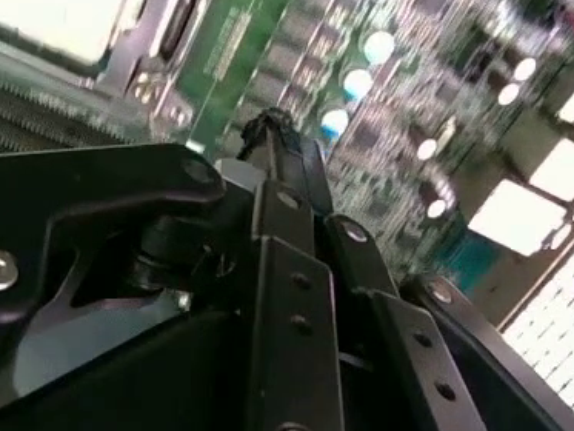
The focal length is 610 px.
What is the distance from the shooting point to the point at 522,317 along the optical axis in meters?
0.190

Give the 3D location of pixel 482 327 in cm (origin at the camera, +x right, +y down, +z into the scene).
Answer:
(3.8, 2.2, 12.2)

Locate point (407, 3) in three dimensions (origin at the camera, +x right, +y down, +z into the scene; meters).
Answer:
(0.035, -0.063, 0.181)

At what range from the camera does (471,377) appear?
11.2 centimetres

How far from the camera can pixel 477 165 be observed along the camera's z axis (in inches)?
7.93

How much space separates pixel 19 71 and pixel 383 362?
0.503 ft

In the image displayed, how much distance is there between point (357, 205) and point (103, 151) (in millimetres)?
125

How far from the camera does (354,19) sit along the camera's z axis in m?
0.183

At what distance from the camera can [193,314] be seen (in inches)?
3.55

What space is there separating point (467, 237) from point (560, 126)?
50 millimetres

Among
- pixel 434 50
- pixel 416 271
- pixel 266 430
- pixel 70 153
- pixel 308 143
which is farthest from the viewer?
pixel 416 271

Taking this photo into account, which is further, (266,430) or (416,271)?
(416,271)

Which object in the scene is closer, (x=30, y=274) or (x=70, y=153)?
(x=30, y=274)

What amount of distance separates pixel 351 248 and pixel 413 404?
0.044 meters

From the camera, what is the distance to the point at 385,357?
0.094 meters

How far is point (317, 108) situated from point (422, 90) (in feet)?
0.109

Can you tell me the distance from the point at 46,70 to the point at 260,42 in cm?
6.8

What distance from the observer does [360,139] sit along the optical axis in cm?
20.2

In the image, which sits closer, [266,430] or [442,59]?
[266,430]

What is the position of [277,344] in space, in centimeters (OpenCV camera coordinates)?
(-0.1, 1.6, 7.9)

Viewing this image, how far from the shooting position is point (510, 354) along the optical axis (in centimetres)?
11.7

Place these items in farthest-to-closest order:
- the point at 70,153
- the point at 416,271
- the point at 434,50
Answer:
the point at 416,271, the point at 434,50, the point at 70,153

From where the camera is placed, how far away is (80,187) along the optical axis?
0.093m
